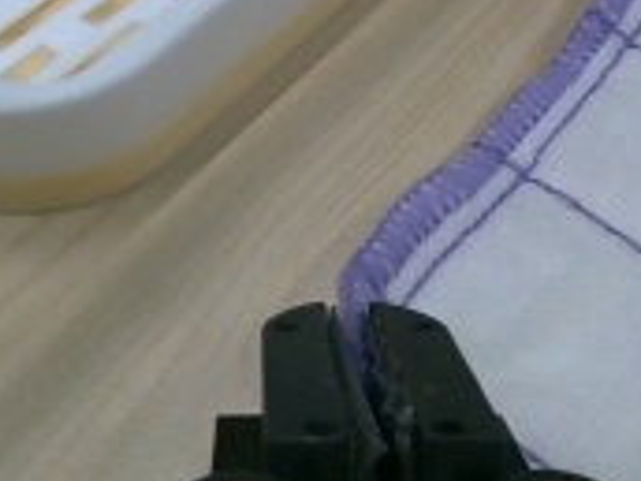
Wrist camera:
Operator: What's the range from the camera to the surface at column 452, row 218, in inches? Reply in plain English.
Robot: The camera sees the surface at column 452, row 218 at a depth of 5.4 inches.
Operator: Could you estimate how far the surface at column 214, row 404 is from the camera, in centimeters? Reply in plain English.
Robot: In this image, the depth of the surface at column 214, row 404 is roughly 12.2 centimeters.
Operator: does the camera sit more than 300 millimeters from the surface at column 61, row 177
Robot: No.
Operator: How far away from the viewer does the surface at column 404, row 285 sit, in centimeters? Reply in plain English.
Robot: The surface at column 404, row 285 has a depth from the camera of 12.4 centimeters.
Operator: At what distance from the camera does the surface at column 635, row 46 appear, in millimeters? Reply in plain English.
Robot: Looking through the camera, the surface at column 635, row 46 is about 176 millimeters away.
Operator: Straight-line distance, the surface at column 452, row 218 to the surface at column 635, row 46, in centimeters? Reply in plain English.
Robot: The Euclidean distance from the surface at column 452, row 218 to the surface at column 635, row 46 measures 7.0 centimeters.
